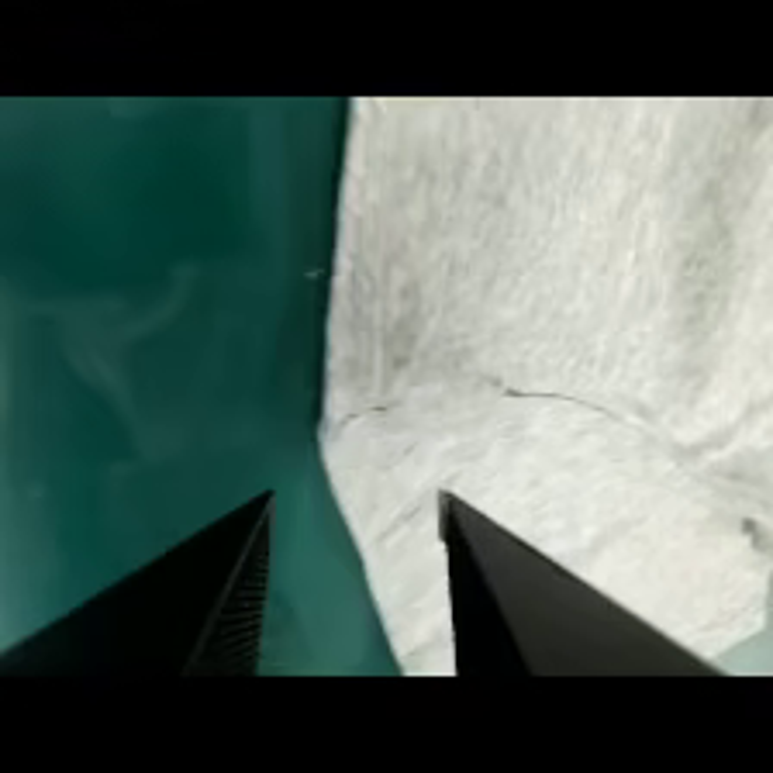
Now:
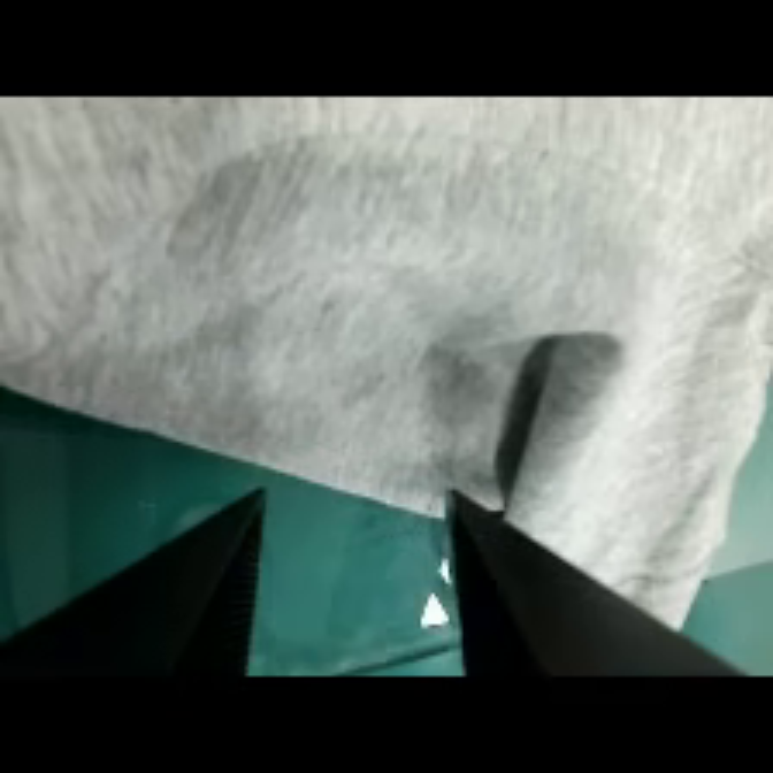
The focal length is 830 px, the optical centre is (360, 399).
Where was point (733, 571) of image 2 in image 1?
out of view
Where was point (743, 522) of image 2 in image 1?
out of view
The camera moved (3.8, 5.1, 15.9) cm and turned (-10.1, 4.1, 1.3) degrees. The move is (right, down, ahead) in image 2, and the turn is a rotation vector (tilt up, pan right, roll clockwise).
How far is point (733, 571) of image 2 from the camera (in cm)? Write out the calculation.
Same point in image 1: out of view, so can't triangulate
Estimated depth ~ 36.1 cm
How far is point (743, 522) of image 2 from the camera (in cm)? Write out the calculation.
Same point in image 1: out of view, so can't triangulate
Estimated depth ~ 34.0 cm
